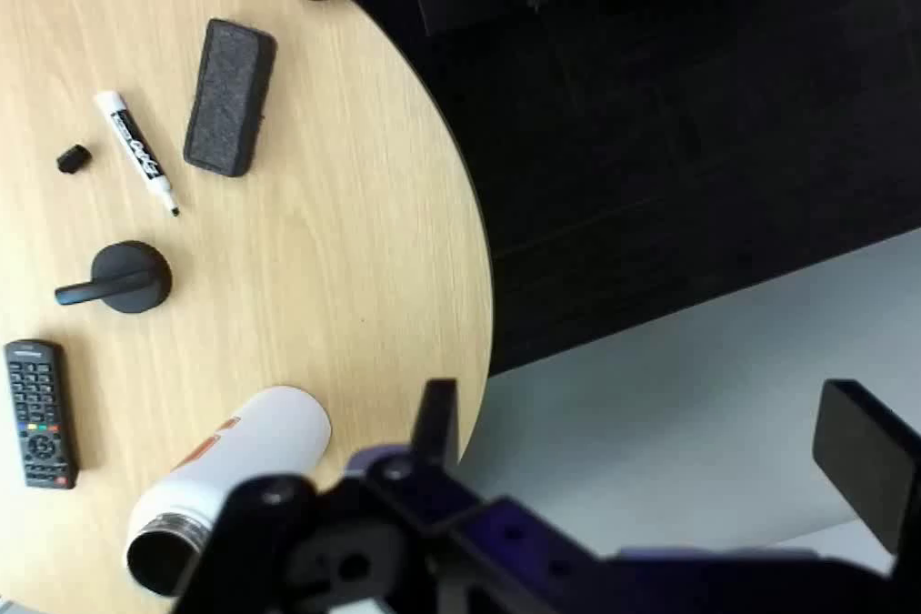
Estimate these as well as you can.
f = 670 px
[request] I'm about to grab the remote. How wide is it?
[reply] It measures about 2.0 inches.
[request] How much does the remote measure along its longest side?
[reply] 6.2 inches.
